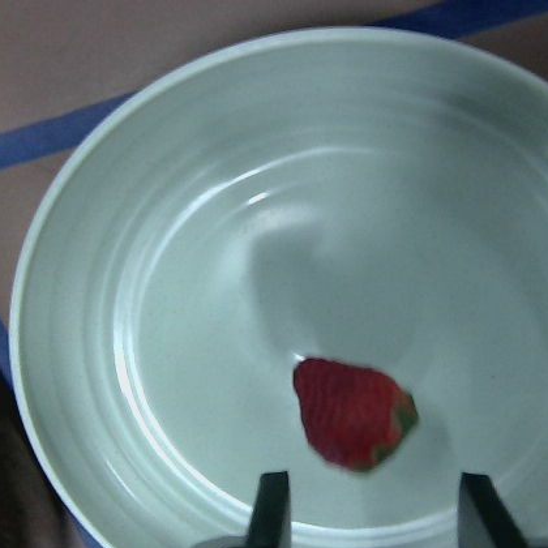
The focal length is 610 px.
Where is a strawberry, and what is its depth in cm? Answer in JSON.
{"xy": [356, 414], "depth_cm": 18.0}
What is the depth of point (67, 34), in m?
0.169
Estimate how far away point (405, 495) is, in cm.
21.7
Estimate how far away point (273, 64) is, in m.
0.150
